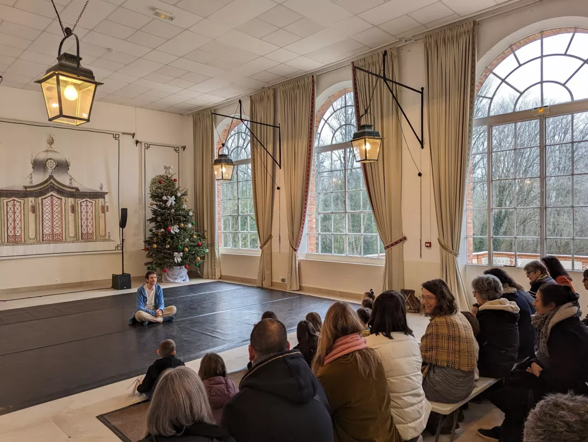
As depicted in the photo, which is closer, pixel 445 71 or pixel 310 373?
pixel 310 373

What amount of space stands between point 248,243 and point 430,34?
5990 mm

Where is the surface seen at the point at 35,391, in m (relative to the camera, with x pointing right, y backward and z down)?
(-2.28, -3.82, 1.50)

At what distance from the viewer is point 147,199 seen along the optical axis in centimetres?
1084

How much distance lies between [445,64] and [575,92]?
1.71 m

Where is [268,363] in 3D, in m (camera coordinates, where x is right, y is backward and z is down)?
(-0.10, -1.65, 0.54)

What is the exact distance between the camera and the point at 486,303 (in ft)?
9.87

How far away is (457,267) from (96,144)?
824cm

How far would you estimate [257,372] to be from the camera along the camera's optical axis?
165 centimetres

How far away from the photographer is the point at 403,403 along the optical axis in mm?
2234

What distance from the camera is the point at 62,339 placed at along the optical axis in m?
5.45

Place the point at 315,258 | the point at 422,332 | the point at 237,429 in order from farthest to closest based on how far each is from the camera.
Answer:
the point at 315,258
the point at 422,332
the point at 237,429

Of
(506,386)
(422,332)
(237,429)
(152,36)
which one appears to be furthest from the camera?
(152,36)

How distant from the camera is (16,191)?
893 centimetres

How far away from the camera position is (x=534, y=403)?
257cm

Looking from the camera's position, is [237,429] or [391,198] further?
[391,198]

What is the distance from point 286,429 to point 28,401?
307cm

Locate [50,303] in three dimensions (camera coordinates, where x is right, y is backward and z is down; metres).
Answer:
(-4.38, -7.81, 1.48)

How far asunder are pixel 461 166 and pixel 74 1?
5526 mm

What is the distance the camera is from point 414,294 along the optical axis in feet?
21.8

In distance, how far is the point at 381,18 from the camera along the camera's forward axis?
5980mm

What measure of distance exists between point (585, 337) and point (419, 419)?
1.08 metres

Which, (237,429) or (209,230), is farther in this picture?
(209,230)
